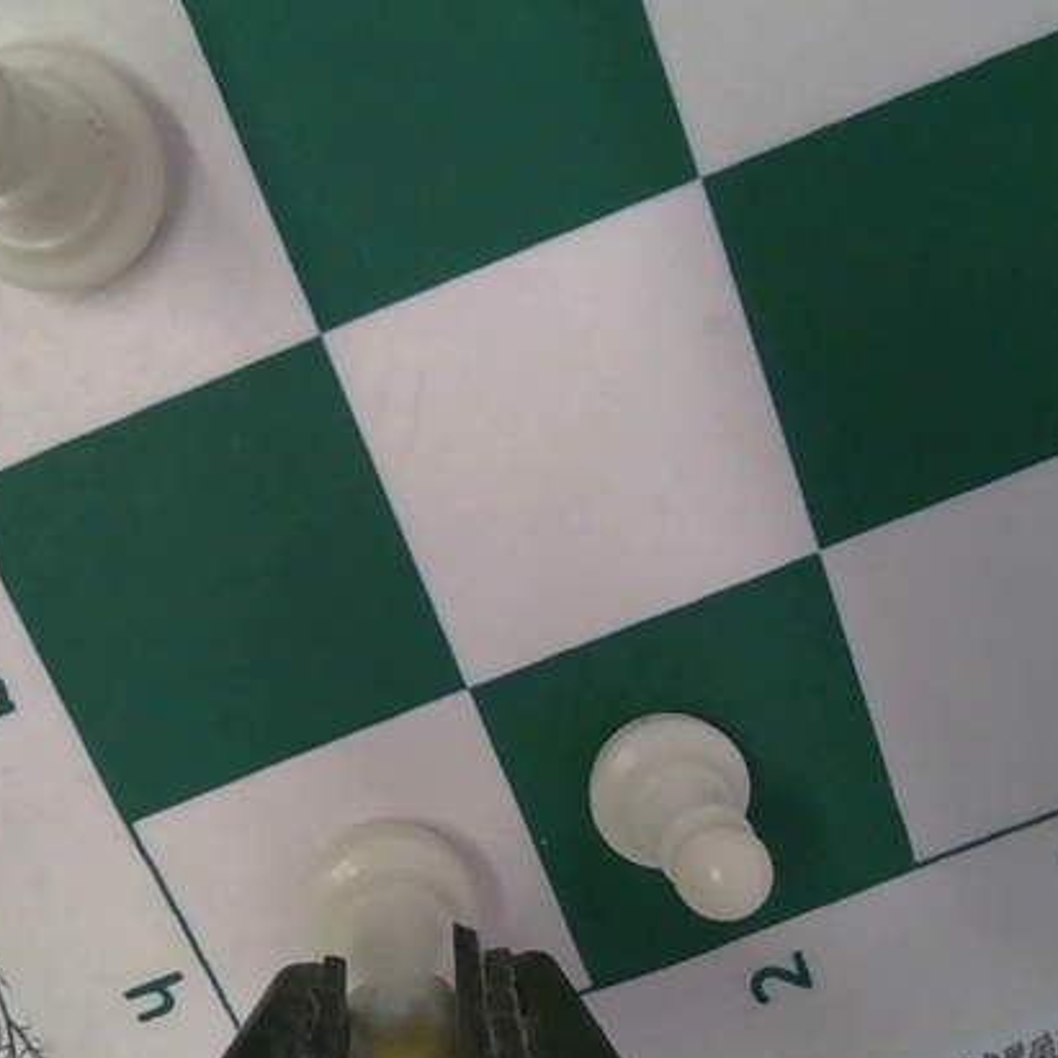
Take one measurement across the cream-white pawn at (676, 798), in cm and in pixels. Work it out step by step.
Actual span ≈ 2.1 cm
Opposite edges: (606, 745), (774, 872)
Span in pixels = √((774 - 606)² + (872 - 745)²) = 211 px
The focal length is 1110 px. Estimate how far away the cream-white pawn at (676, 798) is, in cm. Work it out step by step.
Depth = focal length × actual span / span in pixels = 1110 × 2.1 / 211 = 11.0 cm
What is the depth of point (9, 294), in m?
0.100
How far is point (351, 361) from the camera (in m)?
0.102
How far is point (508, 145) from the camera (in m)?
0.098
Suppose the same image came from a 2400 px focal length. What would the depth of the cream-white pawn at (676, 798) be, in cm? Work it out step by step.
Depth = focal length × actual span / span in pixels = 2400 × 2.1 / 211 = 23.9 cm
